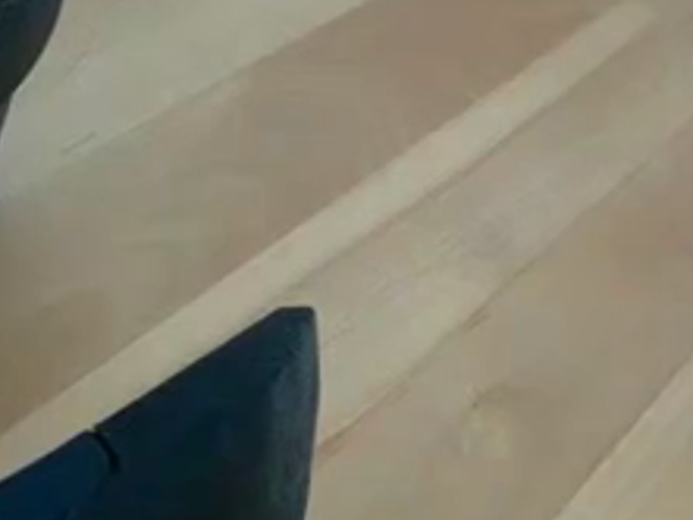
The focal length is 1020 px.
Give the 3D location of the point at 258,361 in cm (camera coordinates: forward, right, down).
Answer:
(9.3, -0.8, 0.9)

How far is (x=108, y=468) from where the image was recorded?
0.239ft

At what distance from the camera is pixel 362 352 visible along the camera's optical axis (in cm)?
25.6

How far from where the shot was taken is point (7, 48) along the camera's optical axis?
16.2 centimetres

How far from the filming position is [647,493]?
0.840 feet

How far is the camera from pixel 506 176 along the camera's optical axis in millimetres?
297

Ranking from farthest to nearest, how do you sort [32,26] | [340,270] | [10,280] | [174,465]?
[340,270], [10,280], [32,26], [174,465]

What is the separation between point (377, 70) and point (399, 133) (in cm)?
2.4

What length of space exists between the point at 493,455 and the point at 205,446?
183 millimetres

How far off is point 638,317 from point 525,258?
3.6 cm

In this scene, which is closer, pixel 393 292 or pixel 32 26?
pixel 32 26

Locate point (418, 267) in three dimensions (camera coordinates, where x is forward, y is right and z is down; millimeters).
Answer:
(273, 20, 2)

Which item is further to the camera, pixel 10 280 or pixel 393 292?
pixel 393 292

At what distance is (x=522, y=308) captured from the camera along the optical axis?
275mm

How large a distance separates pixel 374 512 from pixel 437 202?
91mm

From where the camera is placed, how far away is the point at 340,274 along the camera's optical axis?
0.266 metres

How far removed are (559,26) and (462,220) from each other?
3.75 inches

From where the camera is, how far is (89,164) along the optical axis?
0.263m

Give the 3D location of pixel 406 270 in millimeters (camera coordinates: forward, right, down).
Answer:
(272, 16, 3)

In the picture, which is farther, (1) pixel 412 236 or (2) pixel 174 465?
(1) pixel 412 236

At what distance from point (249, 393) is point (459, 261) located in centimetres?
19.5

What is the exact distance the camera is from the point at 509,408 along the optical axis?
259mm

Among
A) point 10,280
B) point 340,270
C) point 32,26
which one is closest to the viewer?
point 32,26
